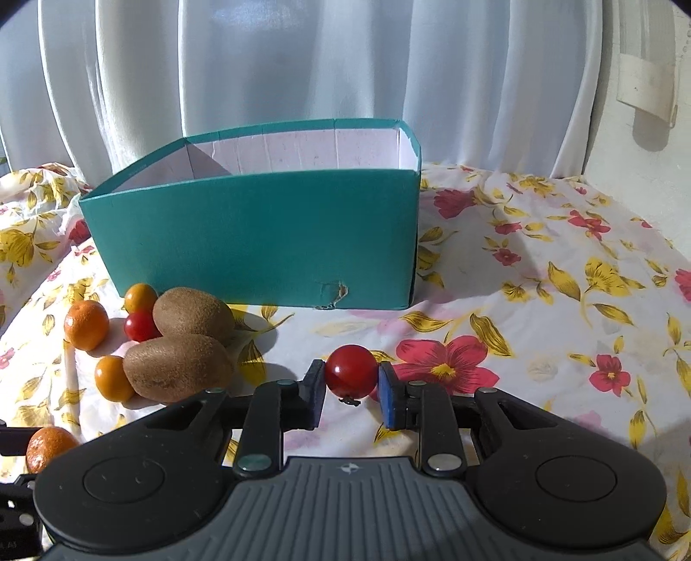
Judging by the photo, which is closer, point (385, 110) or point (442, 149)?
point (385, 110)

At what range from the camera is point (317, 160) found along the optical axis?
37.0 cm

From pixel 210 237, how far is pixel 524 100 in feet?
1.699

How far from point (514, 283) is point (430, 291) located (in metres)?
0.082

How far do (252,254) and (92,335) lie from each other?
0.158m

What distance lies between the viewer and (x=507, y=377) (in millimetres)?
186

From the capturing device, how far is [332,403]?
18.0 cm

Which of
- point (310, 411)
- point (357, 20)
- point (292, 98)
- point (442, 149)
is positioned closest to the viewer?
point (310, 411)

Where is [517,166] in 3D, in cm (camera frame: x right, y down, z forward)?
(30.6, -22.6, 49.7)

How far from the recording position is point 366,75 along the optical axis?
39.7cm

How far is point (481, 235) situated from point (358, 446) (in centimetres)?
25.8

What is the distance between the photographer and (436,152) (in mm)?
490

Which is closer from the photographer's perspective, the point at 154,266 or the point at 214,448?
the point at 214,448

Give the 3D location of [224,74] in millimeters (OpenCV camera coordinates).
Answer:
(-183, -319, 371)

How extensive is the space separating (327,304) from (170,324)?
11.7 cm

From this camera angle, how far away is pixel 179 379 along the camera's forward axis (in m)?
0.158

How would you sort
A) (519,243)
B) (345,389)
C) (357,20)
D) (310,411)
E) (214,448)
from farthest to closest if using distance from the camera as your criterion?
(357,20), (519,243), (345,389), (310,411), (214,448)

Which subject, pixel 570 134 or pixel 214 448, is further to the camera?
pixel 570 134

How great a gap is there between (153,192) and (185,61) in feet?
1.039

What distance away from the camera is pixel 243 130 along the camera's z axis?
349mm

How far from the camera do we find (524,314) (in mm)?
229

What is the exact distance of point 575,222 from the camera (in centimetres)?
35.4

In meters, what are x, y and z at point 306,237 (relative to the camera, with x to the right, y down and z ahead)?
(-0.028, -0.034, 0.207)
